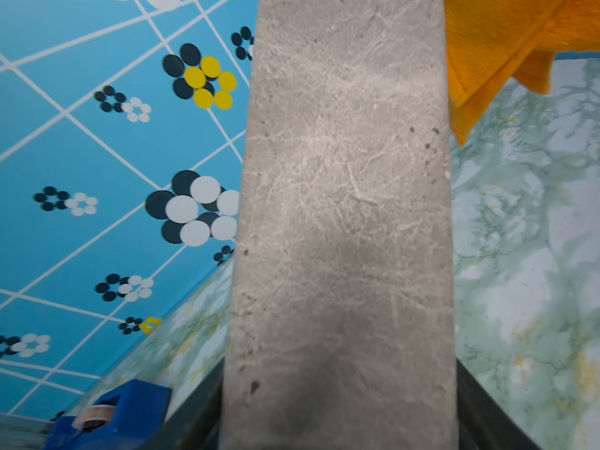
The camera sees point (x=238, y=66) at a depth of 50.2cm.
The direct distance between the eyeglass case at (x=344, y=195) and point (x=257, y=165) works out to 2.8cm.
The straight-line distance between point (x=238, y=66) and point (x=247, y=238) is 52.8cm.
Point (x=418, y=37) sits 7.8cm from the camera.
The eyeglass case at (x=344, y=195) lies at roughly 7.6cm from the camera.
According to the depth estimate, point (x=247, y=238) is 7.7cm from the camera.
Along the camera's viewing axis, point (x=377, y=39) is 8.0cm out.
